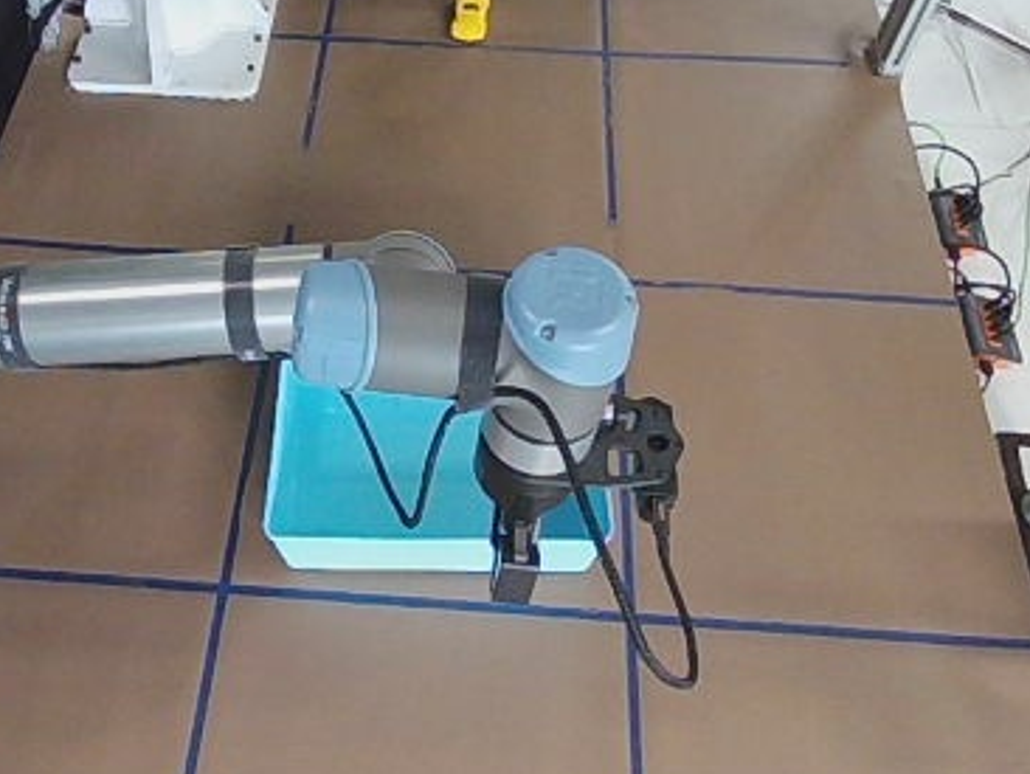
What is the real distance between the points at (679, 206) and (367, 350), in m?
0.816
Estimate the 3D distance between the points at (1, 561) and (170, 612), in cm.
18.4
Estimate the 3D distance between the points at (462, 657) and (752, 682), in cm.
27.2
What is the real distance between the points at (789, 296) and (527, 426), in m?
0.704
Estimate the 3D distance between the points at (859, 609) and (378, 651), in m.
0.469
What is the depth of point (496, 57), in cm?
145.9
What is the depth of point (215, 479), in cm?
108.9
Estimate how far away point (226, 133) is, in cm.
137.8
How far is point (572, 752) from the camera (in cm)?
93.7
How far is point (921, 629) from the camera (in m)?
1.002
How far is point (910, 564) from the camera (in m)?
1.038
